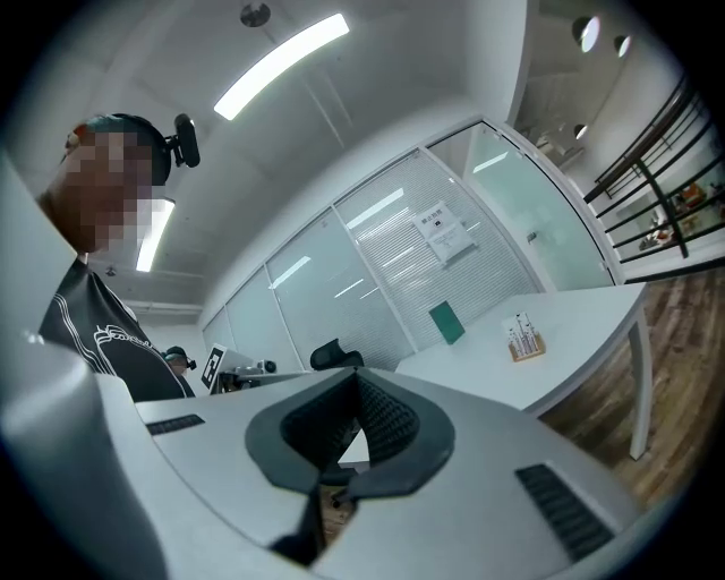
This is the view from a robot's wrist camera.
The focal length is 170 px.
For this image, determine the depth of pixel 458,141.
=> 1.37 meters.
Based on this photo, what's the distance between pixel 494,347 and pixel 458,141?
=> 2.07 meters.
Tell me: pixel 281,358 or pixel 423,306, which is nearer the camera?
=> Pixel 423,306.
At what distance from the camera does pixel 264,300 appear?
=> 1.93 meters.
